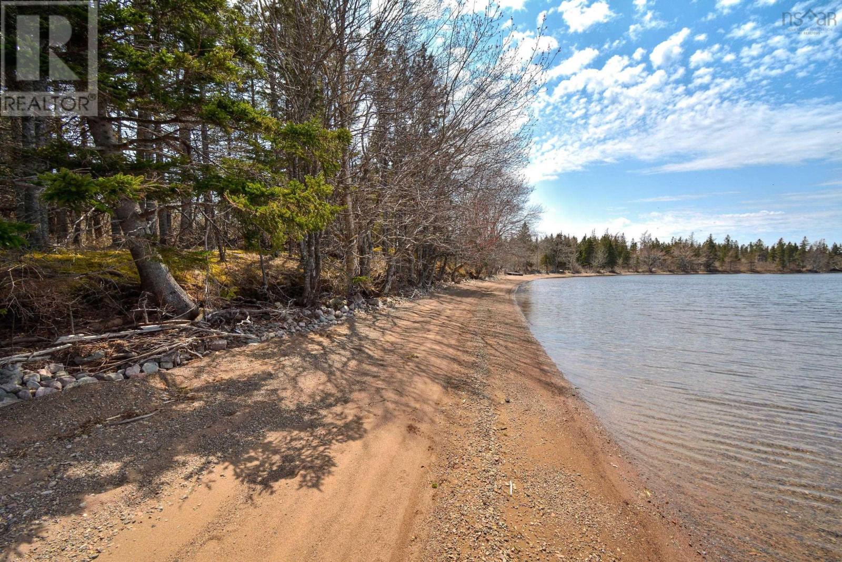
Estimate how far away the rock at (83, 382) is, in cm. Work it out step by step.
Endpoints: (63, 389), (98, 380)
True size ≈ 41.5 cm
Size in pixels = √((98 − 63)² + (389 − 380)²) = 36 px
Focal length ≈ 320 px
Distance from the camera = focal length × true size / size in pixels = 320 × 41.5 / 36 = 368.9 cm
